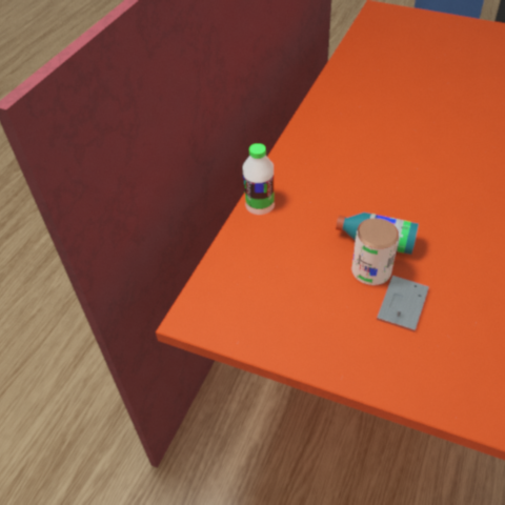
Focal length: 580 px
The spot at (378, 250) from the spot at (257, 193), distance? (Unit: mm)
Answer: 292 mm
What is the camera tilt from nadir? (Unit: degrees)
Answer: 42 deg
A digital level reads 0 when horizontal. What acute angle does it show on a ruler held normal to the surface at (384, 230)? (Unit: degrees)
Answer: 90 deg
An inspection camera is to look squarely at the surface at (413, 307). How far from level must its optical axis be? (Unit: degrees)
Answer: 90 deg
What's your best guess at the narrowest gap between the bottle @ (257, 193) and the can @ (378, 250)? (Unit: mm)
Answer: 217 mm
